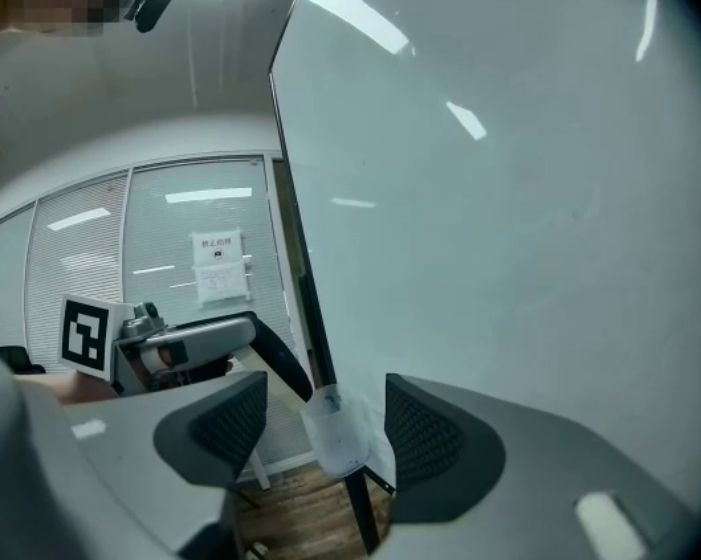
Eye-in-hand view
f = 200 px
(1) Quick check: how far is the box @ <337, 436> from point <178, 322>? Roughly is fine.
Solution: 123 cm.
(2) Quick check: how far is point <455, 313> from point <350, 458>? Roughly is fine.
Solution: 21 cm.
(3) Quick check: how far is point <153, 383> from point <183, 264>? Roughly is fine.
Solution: 122 cm.
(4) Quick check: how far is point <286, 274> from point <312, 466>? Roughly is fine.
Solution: 134 cm.
